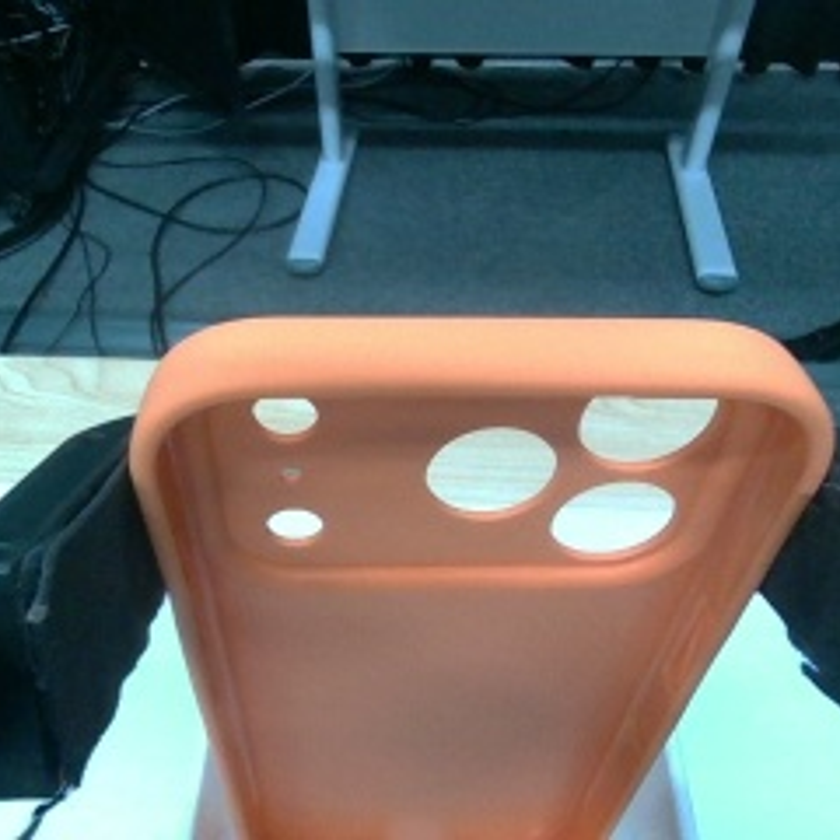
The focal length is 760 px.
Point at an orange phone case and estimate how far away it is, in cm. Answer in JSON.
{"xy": [453, 642], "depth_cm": 10.0}
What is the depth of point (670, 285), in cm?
139.7
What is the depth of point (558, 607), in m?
0.096
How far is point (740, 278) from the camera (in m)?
1.407
